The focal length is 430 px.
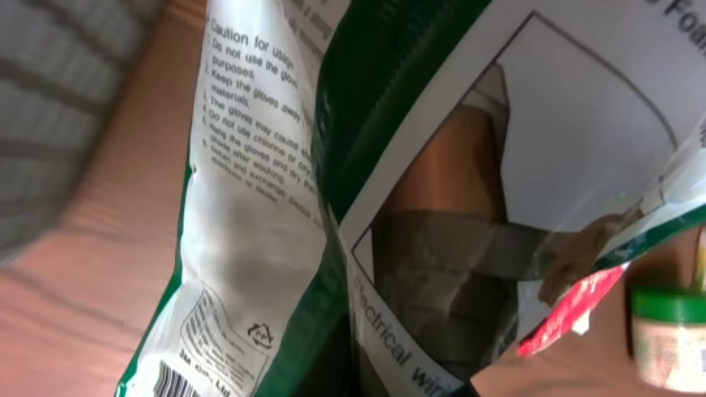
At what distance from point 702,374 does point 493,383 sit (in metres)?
0.178

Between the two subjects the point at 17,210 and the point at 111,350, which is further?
the point at 111,350

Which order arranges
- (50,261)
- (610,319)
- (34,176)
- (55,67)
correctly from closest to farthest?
(55,67)
(34,176)
(50,261)
(610,319)

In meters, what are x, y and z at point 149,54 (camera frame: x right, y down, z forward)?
(-0.172, -0.122, 0.364)

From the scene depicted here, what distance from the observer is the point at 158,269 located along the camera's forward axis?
0.364 m

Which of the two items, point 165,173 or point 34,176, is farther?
point 165,173

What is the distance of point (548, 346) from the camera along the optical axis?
0.407m

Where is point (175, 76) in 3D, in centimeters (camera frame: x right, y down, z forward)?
(-15.1, -10.4, 36.7)

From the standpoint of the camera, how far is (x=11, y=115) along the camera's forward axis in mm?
217

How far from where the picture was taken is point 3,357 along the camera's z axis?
350 mm

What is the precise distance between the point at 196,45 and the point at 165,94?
1.99 inches

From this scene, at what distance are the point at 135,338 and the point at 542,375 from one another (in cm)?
37.1

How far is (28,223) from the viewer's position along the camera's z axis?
289 millimetres

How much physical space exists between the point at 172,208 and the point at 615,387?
1.503 feet

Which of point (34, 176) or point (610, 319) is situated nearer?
point (34, 176)

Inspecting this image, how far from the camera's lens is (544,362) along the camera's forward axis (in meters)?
0.406

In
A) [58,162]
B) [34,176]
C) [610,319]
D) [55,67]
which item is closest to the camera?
[55,67]

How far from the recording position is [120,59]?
1.006ft

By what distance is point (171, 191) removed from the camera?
1.200ft

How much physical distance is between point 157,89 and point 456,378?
37.1 centimetres

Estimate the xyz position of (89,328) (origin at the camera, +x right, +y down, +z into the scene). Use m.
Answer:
(-0.214, 0.105, 0.358)

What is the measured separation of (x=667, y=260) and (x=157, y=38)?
539mm

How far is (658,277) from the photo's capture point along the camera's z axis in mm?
423
